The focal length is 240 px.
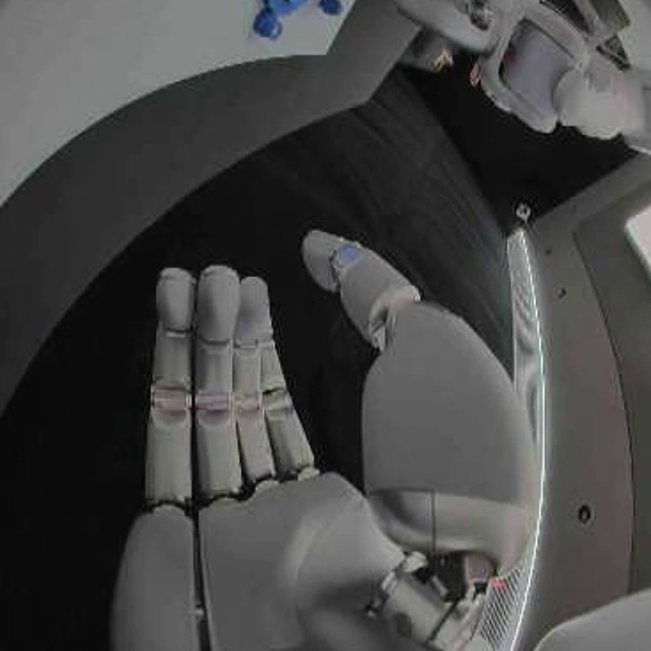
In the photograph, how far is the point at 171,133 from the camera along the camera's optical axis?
174 mm

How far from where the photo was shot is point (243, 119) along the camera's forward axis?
0.855 ft

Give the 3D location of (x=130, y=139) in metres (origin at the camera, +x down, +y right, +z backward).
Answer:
(-0.125, -0.158, -0.134)

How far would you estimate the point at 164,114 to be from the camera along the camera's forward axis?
149 millimetres

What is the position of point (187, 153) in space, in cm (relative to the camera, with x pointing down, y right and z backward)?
(-15.6, -15.3, -21.5)

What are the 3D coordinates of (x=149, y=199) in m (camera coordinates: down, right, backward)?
(-0.113, -0.192, -0.208)

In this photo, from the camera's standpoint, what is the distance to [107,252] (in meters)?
0.189

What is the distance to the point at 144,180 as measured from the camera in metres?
0.181

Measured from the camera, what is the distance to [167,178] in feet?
0.698

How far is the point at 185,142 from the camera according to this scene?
0.658 ft

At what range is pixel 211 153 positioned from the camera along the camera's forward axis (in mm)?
258

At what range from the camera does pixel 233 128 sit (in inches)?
10.13
